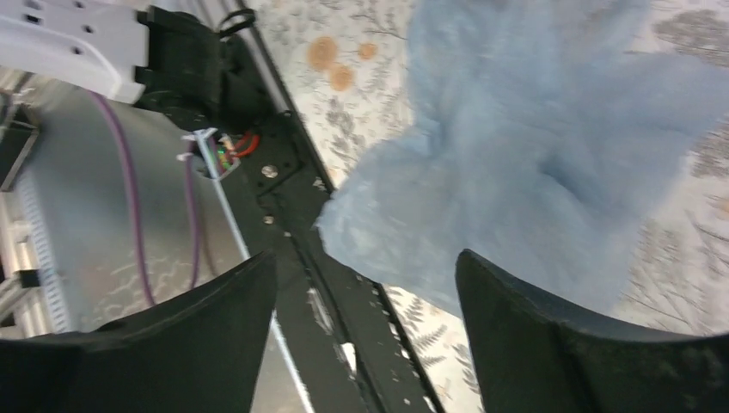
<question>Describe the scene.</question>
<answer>A crumpled, pale blue, thin item lies on a light cloth printed with plants. A black rail runs along the edge of the cloth, with white and black robot parts, purple cables and a metal panel to its left. Two dark gripper jaws reach in from the bottom of the view.</answer>
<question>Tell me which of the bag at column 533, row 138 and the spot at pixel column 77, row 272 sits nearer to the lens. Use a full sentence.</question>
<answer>Depth-wise, of the bag at column 533, row 138 and the spot at pixel column 77, row 272, the nearer is the bag at column 533, row 138.</answer>
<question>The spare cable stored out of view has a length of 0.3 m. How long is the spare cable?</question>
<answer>0.3 m</answer>
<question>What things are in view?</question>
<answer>Crumpled blue sheet-like item, patterned cloth, gripper jaws, black rail, robot parts, cables, metal panel</answer>
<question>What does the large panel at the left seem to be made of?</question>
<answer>It seems to be made of bare, silvery metal.</answer>
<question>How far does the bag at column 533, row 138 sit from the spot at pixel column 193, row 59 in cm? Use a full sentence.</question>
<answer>The direct distance between the spot at pixel column 193, row 59 and the bag at column 533, row 138 works out to 29.5cm.</answer>
